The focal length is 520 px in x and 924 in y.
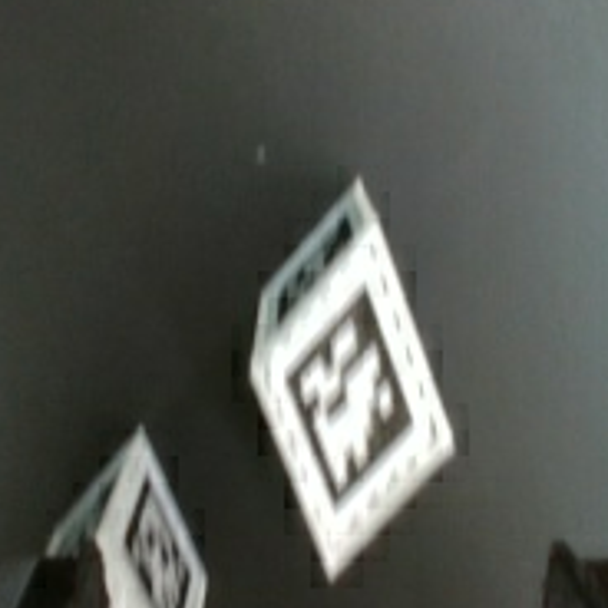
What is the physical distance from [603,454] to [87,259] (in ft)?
0.46

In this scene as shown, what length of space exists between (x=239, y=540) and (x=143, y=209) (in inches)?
2.25

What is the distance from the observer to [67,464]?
14.1cm

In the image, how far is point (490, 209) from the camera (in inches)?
5.26

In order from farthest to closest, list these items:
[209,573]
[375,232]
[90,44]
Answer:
[209,573]
[90,44]
[375,232]

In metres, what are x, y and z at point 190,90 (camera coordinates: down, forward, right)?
(-0.029, 0.128, -0.028)

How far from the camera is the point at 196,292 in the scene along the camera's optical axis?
0.443 ft

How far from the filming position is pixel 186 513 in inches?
5.65

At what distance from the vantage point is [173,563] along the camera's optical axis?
134mm

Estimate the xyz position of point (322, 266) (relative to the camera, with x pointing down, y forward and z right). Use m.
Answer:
(-0.005, 0.116, 0.004)

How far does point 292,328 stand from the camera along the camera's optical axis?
0.11 metres

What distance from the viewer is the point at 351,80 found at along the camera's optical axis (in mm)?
128

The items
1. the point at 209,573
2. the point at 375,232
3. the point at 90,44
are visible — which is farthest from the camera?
the point at 209,573

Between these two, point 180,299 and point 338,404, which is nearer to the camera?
point 338,404

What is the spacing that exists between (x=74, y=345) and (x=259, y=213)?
0.05 m

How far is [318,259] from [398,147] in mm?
28

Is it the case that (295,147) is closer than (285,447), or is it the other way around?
(285,447)

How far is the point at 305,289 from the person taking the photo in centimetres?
11.4

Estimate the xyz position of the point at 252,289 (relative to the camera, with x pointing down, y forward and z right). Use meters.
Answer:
(-0.002, 0.135, -0.013)

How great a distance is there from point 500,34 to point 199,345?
0.09m

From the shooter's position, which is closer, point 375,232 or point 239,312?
point 375,232

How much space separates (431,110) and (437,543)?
0.07m

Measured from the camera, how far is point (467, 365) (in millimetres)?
139
